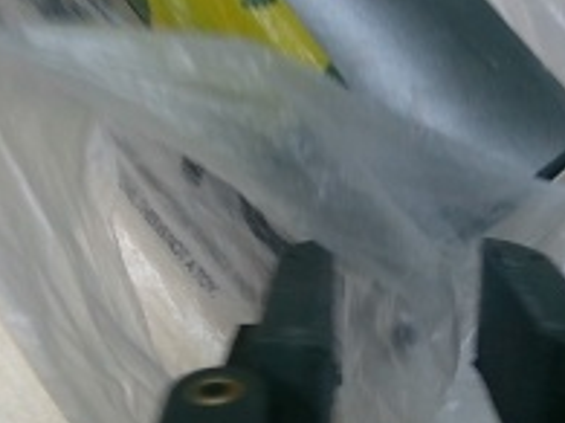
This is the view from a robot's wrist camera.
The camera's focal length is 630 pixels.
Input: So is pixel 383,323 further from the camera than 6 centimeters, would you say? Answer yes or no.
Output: Yes.
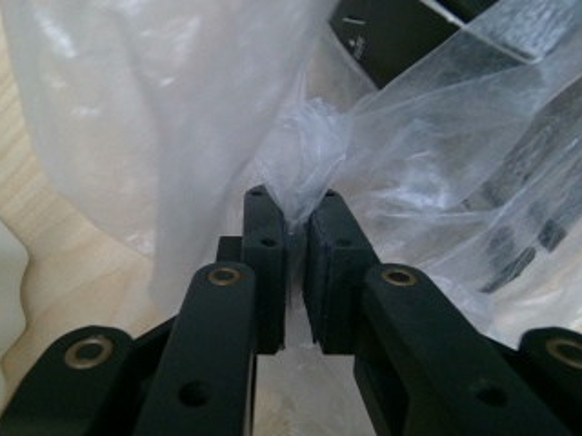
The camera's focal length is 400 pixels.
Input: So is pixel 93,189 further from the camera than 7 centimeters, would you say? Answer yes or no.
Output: Yes.
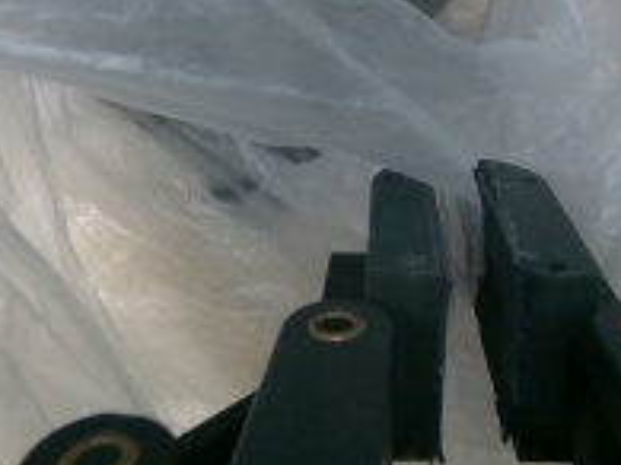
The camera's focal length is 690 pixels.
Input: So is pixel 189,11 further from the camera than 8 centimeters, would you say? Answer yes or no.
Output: Yes.
